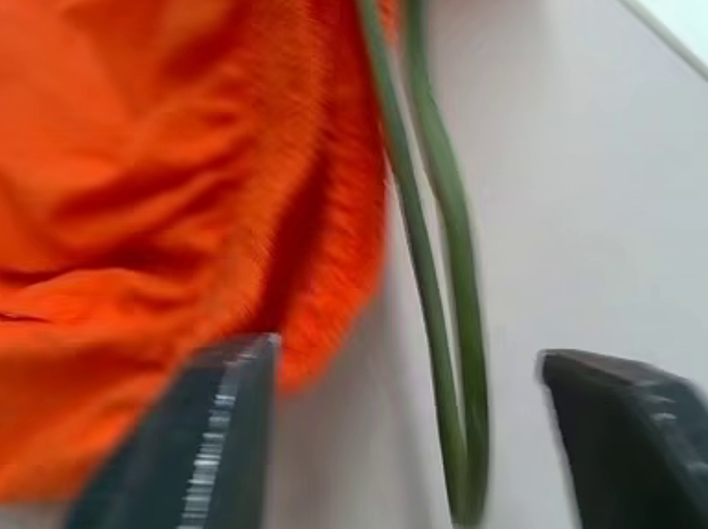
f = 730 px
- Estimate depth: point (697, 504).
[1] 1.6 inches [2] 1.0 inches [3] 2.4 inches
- 3
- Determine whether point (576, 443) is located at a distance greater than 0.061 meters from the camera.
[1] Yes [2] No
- 1
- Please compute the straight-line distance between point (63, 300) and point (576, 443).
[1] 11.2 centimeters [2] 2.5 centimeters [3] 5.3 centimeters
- 1
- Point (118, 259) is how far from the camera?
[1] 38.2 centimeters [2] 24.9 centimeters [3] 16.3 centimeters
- 3
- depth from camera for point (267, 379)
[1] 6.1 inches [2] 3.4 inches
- 2
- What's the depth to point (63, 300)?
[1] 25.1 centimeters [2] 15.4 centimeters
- 2
